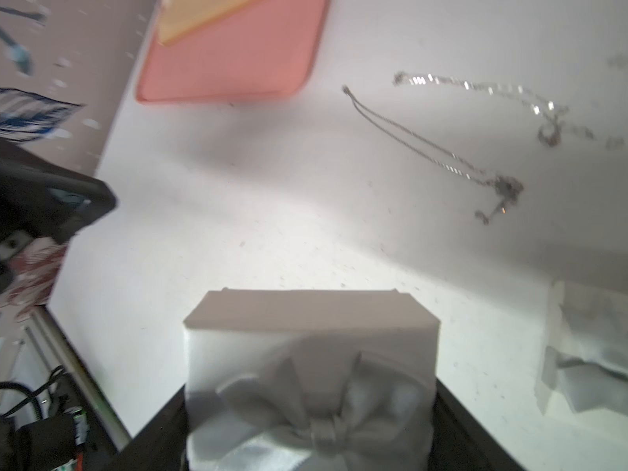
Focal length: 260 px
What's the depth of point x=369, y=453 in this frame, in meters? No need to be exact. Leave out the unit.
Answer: 0.07
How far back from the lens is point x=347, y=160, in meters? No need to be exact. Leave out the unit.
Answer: 0.27
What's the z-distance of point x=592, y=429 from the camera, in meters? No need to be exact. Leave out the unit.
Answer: 0.17
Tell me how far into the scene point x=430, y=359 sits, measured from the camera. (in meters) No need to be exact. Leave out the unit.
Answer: 0.07
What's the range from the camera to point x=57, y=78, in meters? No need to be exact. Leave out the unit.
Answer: 0.49
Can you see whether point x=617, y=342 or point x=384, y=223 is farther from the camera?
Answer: point x=384, y=223
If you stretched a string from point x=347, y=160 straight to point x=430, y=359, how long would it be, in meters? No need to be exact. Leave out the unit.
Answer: 0.22
